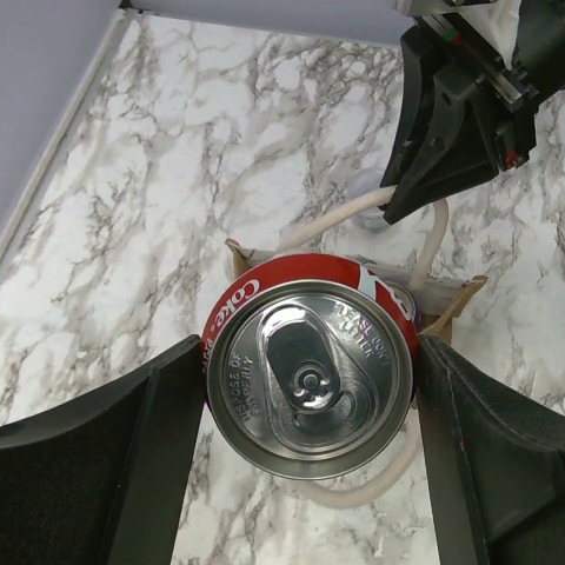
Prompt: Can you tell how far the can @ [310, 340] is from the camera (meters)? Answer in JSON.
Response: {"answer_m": 0.119}

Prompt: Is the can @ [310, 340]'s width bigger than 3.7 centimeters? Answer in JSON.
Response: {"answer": true}

